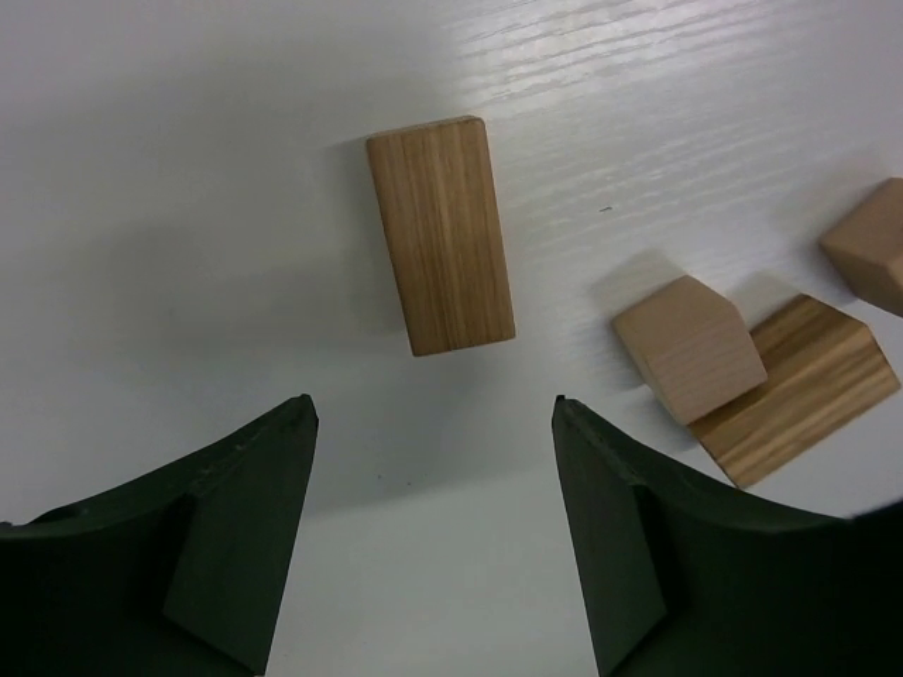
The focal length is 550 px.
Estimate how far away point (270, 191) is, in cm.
16.5
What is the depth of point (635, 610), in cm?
8.0
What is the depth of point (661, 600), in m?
0.07
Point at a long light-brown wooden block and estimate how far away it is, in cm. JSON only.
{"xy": [828, 370], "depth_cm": 17.4}
